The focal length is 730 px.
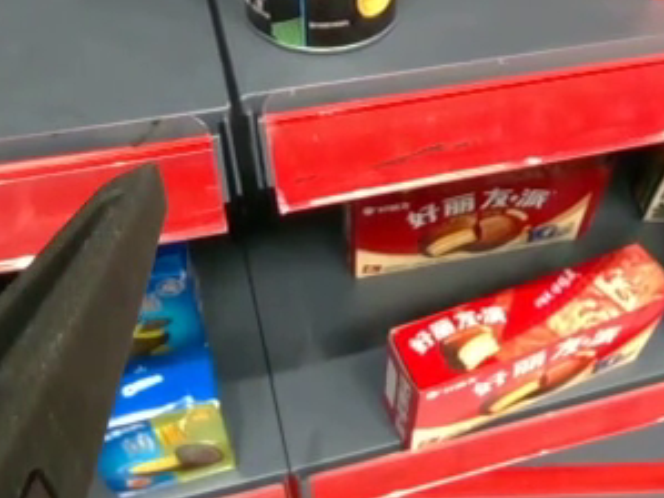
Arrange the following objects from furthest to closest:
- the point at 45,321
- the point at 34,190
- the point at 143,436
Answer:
the point at 143,436 > the point at 34,190 > the point at 45,321

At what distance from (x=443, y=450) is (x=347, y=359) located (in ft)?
0.40

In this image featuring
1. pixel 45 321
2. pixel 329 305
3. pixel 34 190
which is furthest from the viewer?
pixel 329 305

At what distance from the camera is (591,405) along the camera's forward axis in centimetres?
65.6

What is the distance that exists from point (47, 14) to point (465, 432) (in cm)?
48.3

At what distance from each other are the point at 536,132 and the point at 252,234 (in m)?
0.48

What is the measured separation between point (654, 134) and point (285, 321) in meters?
0.44

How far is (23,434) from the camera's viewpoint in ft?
0.26

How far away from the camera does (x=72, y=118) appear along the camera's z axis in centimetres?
28.2

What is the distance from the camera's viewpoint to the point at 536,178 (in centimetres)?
68.3

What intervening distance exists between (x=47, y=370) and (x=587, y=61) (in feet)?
0.96

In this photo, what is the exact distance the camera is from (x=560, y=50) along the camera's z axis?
0.31 m

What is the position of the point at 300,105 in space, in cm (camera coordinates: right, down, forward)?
(-1.2, -5.9, 29.8)

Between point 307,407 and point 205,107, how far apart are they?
1.401 feet

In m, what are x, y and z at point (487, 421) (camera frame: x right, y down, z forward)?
(0.139, 0.153, 0.646)

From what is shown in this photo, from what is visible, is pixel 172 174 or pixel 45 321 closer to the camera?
pixel 45 321

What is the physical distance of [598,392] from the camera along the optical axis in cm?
65.9

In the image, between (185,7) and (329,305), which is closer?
(185,7)

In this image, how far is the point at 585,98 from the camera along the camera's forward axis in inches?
12.85

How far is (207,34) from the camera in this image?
313 mm

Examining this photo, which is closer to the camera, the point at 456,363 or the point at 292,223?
the point at 456,363

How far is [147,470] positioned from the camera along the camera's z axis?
0.59m

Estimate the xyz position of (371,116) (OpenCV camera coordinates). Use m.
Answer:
(0.017, -0.056, 0.303)
